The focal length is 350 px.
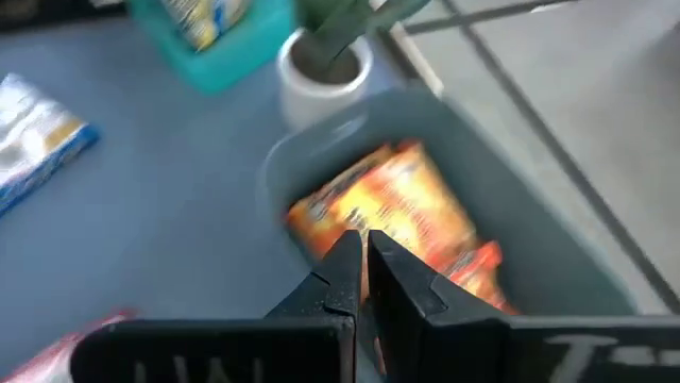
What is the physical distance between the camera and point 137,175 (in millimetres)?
358

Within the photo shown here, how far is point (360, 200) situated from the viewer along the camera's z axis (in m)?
0.293

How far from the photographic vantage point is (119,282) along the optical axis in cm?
31.3

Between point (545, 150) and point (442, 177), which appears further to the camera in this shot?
point (545, 150)

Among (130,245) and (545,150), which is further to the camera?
(545,150)

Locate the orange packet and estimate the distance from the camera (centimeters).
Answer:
[388,213], 29.8 centimeters

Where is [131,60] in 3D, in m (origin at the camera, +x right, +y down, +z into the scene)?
(-0.252, -0.160, 0.419)

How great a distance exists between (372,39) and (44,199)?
426mm

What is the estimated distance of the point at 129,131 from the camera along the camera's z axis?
378mm

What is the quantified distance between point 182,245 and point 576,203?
1592mm

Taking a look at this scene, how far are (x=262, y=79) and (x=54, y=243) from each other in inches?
10.90

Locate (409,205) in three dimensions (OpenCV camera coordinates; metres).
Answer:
(0.063, 0.013, 0.305)

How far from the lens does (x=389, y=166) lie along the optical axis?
307 mm

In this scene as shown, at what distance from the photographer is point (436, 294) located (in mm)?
66

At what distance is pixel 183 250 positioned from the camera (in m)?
0.332

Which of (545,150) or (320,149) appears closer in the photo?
(320,149)

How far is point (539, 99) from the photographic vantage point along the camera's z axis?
1.654m

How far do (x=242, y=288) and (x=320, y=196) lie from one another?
0.113 metres
